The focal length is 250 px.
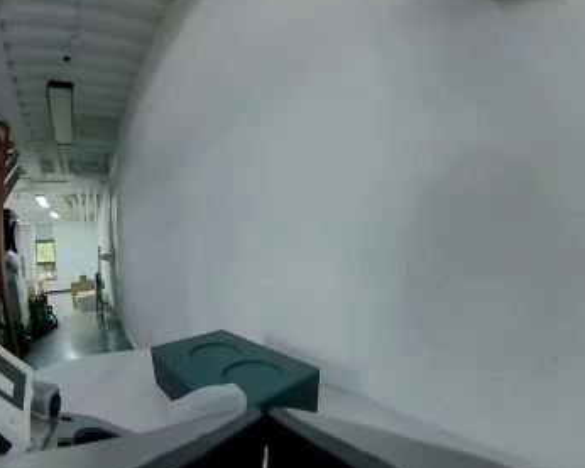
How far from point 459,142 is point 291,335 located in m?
0.404

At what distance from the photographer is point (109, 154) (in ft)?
9.389

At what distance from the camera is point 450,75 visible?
27.2 cm

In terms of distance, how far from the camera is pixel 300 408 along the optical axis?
0.280m

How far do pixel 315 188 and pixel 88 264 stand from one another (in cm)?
417.5

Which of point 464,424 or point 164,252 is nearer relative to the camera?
point 464,424

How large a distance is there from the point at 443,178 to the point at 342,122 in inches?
7.01

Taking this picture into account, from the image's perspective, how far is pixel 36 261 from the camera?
270.6 cm

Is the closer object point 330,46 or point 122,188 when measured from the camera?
point 330,46

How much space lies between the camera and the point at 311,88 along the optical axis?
435 mm

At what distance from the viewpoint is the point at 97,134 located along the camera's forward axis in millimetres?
2433

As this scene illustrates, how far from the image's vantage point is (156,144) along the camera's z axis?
1157mm

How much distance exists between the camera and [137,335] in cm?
169.1

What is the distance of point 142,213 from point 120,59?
134.3 centimetres

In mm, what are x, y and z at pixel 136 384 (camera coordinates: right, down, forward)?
(-273, 258, 348)

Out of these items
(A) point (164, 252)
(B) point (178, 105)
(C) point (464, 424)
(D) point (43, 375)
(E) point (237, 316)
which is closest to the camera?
(C) point (464, 424)

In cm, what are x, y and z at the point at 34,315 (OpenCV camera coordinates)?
(-325.8, 90.1, 219.9)

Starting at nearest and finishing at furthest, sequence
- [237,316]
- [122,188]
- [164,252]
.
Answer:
[237,316]
[164,252]
[122,188]

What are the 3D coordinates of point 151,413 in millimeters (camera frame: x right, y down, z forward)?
(-201, 254, 277)

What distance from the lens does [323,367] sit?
1.318 feet

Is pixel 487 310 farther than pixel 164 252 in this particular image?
No

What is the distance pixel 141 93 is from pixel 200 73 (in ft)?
3.769

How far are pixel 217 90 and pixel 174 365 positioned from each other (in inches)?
28.37
